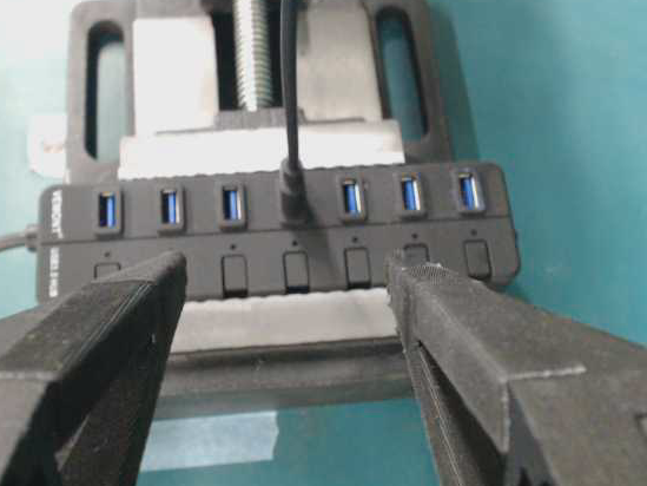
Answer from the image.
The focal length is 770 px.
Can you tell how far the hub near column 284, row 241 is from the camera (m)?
The depth is 0.259 meters.
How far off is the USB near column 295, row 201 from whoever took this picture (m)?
Its depth is about 0.251 meters.
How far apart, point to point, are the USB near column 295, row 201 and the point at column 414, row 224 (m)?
I'd say 0.043 meters.
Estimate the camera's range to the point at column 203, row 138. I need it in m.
The depth is 0.272 meters.
